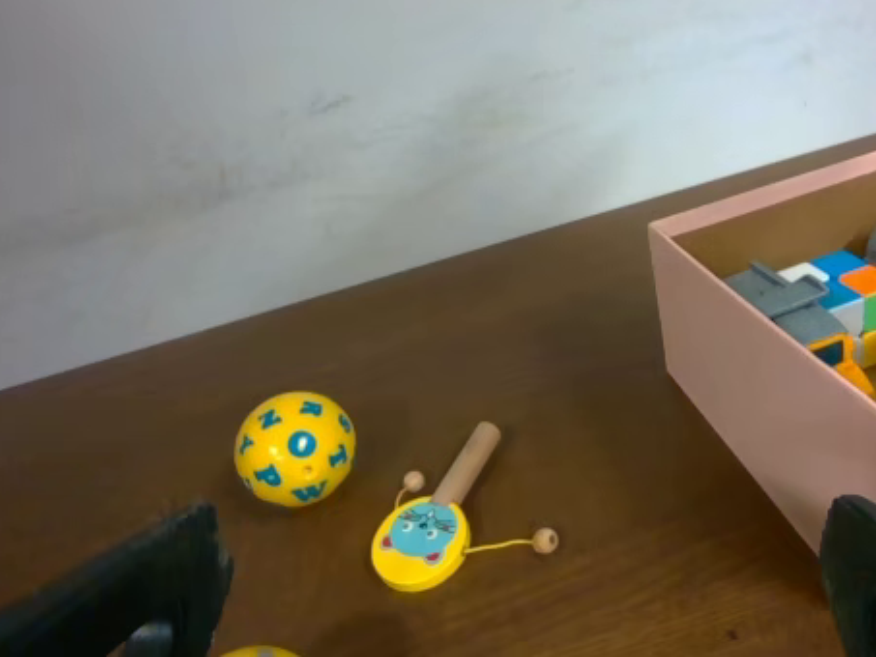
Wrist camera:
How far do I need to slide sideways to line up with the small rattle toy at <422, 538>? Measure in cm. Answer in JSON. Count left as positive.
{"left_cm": 5.2}
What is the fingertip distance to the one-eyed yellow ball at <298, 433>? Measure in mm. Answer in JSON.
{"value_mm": 273}
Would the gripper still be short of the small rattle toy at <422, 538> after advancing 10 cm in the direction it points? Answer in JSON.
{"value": true}
